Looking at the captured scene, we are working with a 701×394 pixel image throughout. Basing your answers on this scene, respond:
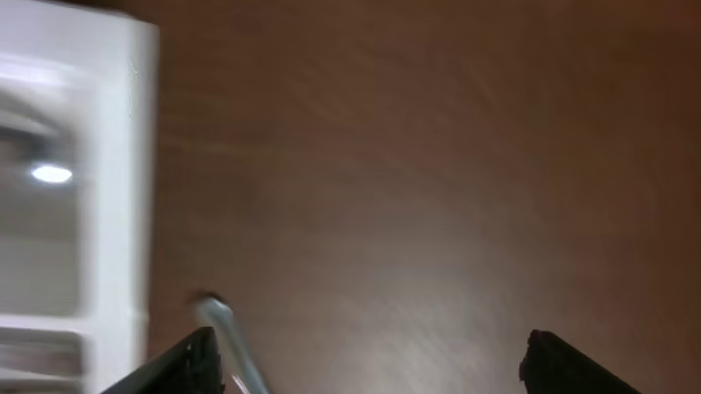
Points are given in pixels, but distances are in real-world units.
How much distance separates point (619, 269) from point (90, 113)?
0.282m

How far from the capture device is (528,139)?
226 mm

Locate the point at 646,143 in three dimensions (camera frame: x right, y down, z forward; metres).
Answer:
(0.166, -0.030, 0.234)

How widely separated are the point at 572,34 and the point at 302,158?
0.150 metres

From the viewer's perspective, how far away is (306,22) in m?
0.198

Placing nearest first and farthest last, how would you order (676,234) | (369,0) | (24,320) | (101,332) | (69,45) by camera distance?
1. (69,45)
2. (101,332)
3. (369,0)
4. (24,320)
5. (676,234)

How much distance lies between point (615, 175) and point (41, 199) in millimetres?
293

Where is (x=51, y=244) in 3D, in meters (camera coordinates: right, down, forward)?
(-0.141, 0.022, 0.212)

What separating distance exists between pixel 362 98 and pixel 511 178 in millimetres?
91

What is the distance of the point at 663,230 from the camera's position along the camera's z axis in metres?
0.252

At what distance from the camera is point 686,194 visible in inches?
9.71

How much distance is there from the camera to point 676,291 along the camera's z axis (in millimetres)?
266

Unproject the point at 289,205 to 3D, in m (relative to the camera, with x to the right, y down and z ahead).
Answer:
(-0.030, 0.004, 0.222)

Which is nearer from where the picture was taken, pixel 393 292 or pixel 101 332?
pixel 101 332

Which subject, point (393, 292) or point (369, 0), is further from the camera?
point (393, 292)

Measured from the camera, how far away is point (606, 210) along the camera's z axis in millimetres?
243

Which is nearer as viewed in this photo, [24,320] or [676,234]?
[24,320]

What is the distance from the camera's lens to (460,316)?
0.252 metres

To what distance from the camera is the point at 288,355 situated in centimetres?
24.6

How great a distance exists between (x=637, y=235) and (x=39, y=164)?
31.6 cm

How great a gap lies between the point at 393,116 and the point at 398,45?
34mm

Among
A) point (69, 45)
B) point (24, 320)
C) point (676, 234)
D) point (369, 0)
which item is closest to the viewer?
point (69, 45)

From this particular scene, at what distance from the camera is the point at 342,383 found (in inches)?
10.06
